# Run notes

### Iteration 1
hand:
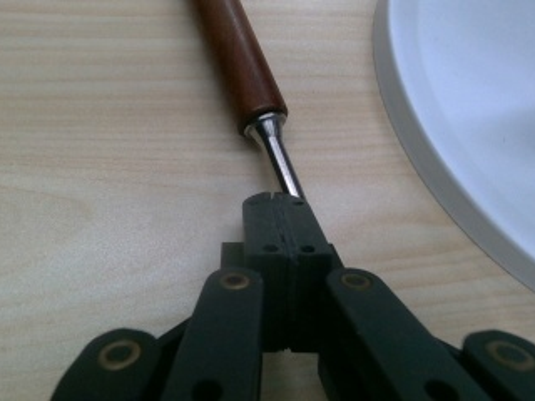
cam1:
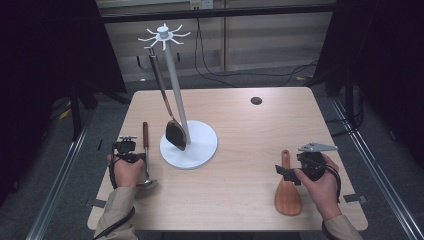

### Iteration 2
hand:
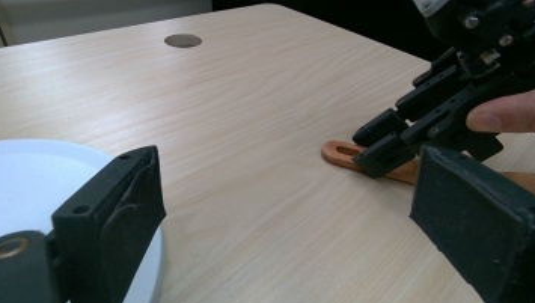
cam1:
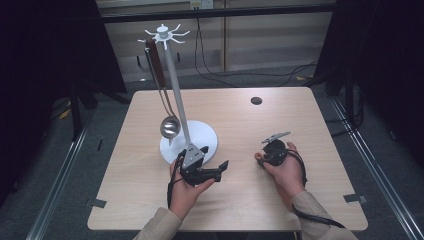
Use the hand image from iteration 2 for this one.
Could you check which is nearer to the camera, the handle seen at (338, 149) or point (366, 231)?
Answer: Point (366, 231)
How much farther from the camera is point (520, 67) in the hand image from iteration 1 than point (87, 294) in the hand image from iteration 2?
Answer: 7.7 cm
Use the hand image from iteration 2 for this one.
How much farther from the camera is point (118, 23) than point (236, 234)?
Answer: Roughly 119.2 cm
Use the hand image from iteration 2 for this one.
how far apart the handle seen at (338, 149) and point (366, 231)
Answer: Roughly 7.5 cm
